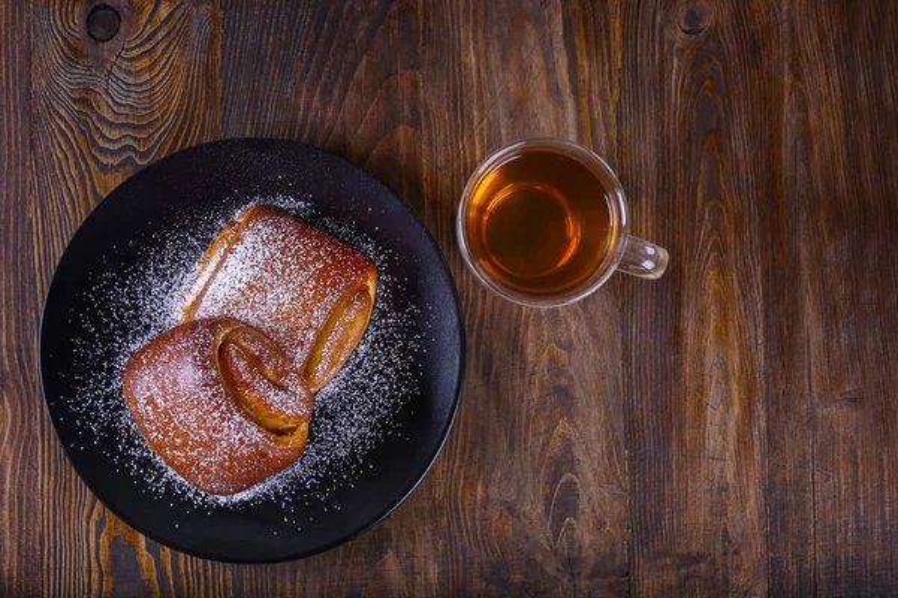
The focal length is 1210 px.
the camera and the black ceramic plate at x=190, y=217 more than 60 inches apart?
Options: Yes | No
No
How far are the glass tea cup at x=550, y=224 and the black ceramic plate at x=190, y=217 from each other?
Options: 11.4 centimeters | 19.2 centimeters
19.2 centimeters
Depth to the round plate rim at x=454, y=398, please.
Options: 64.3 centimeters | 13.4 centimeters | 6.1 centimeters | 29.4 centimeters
64.3 centimeters
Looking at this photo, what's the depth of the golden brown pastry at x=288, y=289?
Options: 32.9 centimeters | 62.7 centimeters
62.7 centimeters
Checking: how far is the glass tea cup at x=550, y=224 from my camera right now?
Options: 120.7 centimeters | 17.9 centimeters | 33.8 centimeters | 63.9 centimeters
63.9 centimeters
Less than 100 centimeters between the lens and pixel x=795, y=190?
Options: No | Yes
Yes
